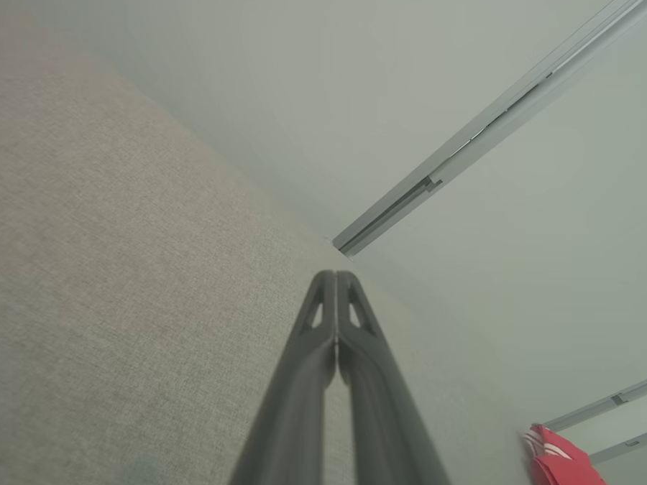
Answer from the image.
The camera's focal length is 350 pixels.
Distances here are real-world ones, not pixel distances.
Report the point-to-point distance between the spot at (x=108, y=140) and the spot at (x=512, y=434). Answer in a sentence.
Taking depth into account, the spot at (x=108, y=140) and the spot at (x=512, y=434) are 63.4 cm apart.
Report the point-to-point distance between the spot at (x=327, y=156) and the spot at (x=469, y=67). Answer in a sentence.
Taking depth into account, the spot at (x=327, y=156) and the spot at (x=469, y=67) are 29.0 cm apart.
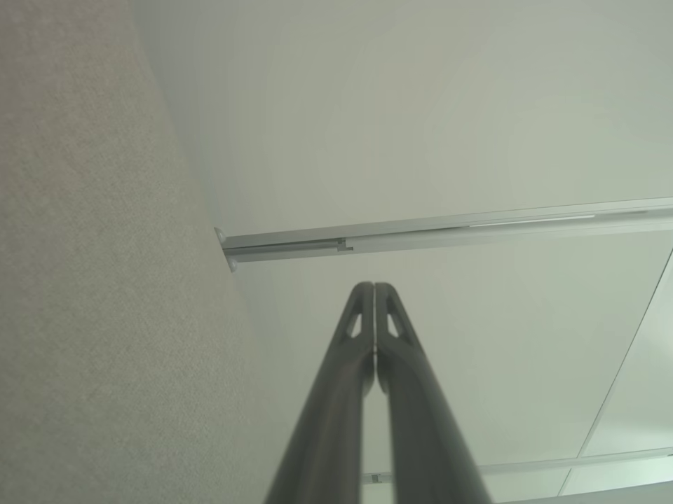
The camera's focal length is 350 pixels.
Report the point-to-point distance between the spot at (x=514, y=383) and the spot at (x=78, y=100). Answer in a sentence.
Taking depth into account, the spot at (x=514, y=383) and the spot at (x=78, y=100) are 103.2 cm apart.
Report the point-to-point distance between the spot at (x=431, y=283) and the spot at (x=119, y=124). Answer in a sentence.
Taking depth into account, the spot at (x=431, y=283) and the spot at (x=119, y=124) are 61.2 cm apart.
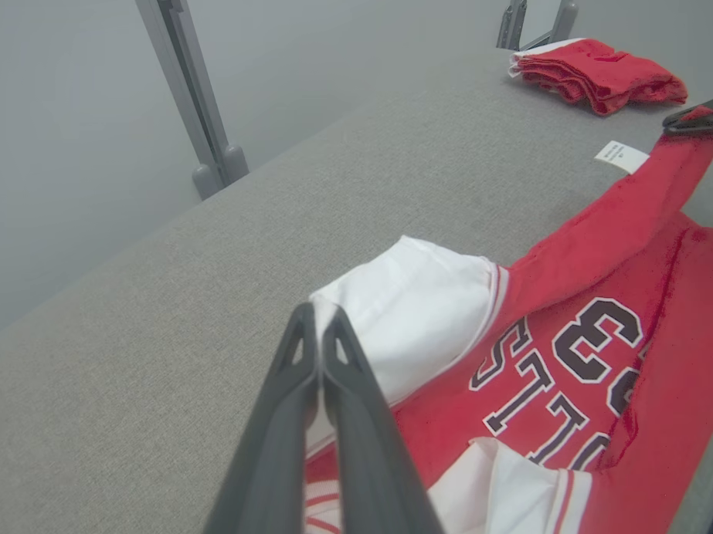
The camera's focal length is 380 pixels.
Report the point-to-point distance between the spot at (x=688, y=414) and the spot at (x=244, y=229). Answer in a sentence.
Taking depth into account, the spot at (x=688, y=414) and the spot at (x=244, y=229) are 38.3 cm apart.
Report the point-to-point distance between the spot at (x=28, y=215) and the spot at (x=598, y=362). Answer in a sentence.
Taking depth into account, the spot at (x=28, y=215) and the spot at (x=598, y=362) are 68.5 cm apart.
